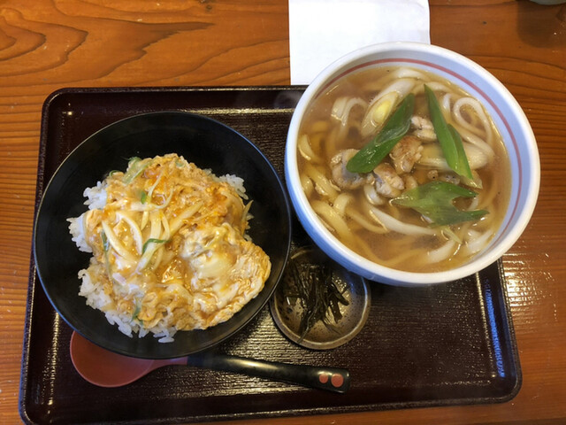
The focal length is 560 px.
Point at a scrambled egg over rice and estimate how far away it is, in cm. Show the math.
Position in the image: (168, 248)
Edges: (72, 218), (265, 280)
Apparent span = √((265 − 72)² + (280 − 218)²) = 203 px
True span ≈ 13.6 cm
Distance from the camera = focal length × true span / apparent span = 560 × 13.6 / 203 = 37.5 cm
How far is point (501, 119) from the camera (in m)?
0.351
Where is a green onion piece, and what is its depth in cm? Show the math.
Position in the image: (439, 203)
Edges: (392, 199), (487, 212)
Apparent span = √((487 − 392)² + (212 − 199)²) = 96 px
True span ≈ 5.9 cm
Distance from the camera = focal length × true span / apparent span = 560 × 5.9 / 96 = 34.4 cm
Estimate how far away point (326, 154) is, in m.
0.356
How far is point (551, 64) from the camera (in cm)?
48.9
